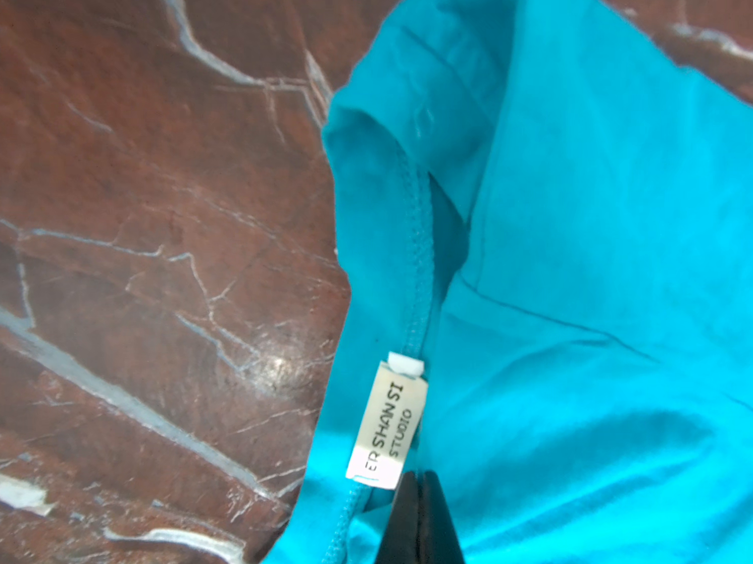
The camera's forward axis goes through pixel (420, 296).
Suppose the camera sits at the origin with axes x right, y up, z backward. Where, in mm, is the pale neck label?
[-7, -28, -99]

